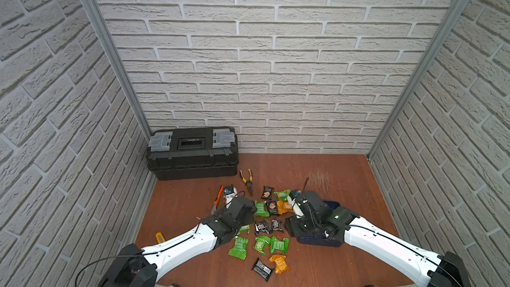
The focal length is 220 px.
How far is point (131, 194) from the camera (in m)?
1.024
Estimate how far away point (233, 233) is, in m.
0.632
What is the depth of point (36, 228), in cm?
56.7
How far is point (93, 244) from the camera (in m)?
0.776
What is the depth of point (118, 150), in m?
0.908
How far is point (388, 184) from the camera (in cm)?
111.9
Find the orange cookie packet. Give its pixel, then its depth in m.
(280, 261), 0.855 m
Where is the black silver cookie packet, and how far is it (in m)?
(259, 227), 0.936 m
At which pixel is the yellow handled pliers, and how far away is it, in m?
(251, 177), 1.116 m
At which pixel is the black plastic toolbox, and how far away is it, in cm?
(186, 153), 99.4 cm
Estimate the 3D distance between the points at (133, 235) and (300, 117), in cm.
93.3
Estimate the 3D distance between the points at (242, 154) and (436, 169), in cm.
85.2
